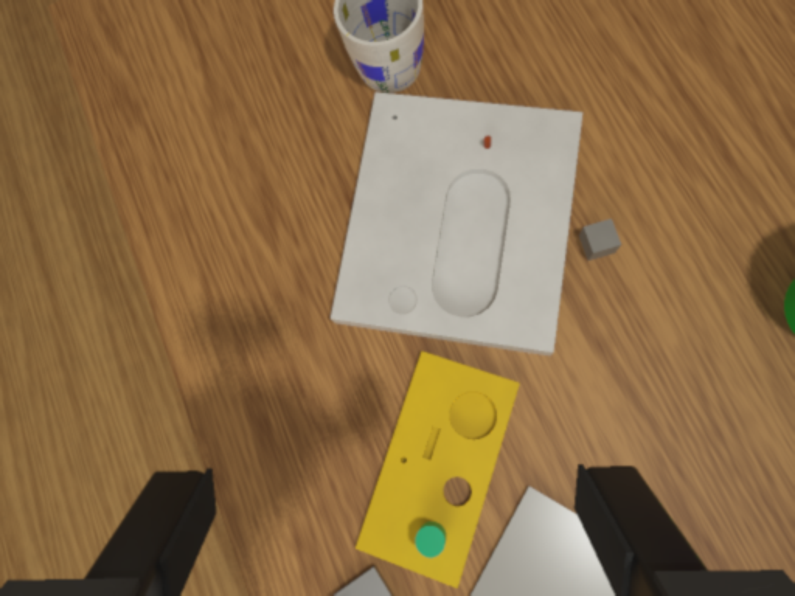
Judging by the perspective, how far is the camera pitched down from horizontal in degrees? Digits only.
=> 75
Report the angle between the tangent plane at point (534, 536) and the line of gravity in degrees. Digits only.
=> 90
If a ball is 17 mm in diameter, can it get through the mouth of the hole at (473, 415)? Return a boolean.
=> True
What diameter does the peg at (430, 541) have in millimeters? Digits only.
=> 22
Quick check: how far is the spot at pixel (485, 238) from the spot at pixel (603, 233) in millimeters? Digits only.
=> 95
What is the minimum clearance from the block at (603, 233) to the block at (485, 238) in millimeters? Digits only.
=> 11
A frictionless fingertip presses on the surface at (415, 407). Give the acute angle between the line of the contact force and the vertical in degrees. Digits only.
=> 0
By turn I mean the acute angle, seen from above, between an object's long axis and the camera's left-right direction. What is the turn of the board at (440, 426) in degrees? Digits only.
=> 71
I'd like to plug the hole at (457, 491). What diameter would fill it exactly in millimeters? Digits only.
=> 22
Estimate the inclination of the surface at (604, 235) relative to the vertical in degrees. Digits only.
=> 90
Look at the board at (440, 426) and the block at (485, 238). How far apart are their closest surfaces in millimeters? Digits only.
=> 13
